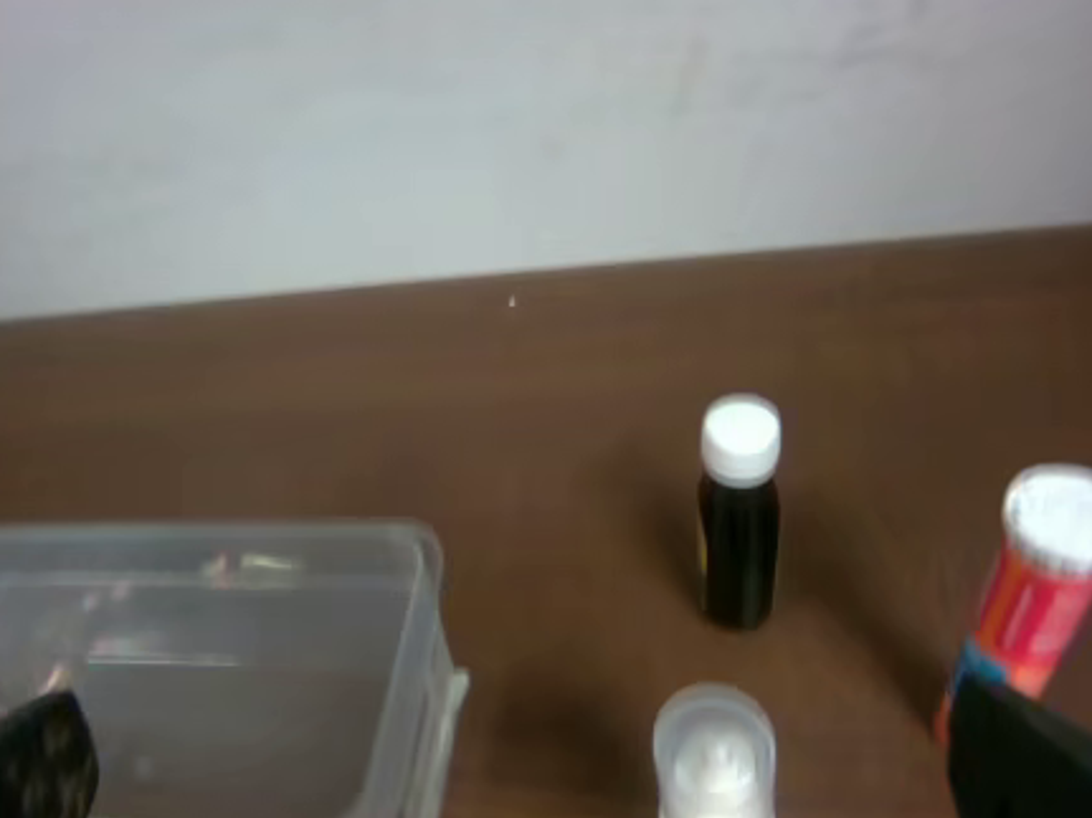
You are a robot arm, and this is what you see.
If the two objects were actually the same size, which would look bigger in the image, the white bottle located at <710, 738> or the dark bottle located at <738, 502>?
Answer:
The white bottle
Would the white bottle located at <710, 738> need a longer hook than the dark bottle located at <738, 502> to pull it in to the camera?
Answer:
No
